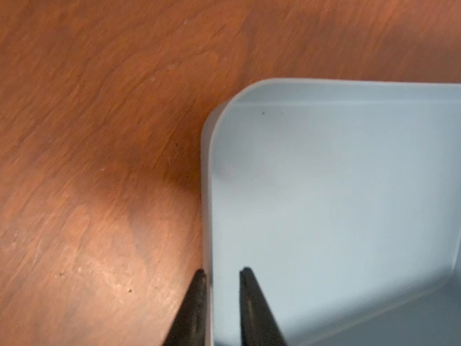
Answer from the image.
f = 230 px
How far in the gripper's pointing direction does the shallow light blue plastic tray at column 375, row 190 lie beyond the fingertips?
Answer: Depth-wise, along the approach, the shallow light blue plastic tray at column 375, row 190 lies in front of the fingers by 7.9 centimeters.
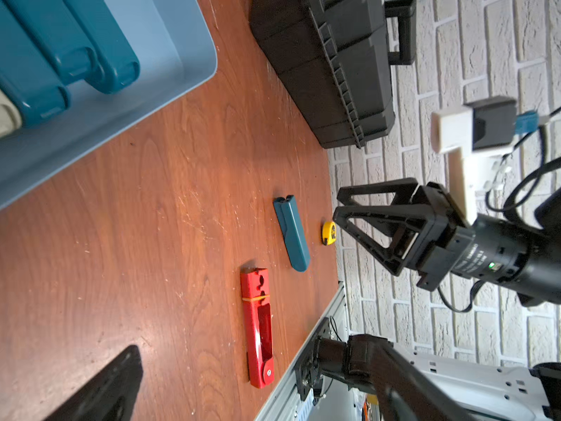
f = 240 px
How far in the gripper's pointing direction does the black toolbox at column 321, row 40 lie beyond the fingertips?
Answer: Depth-wise, along the approach, the black toolbox at column 321, row 40 lies in front of the fingers by 37.2 centimeters.
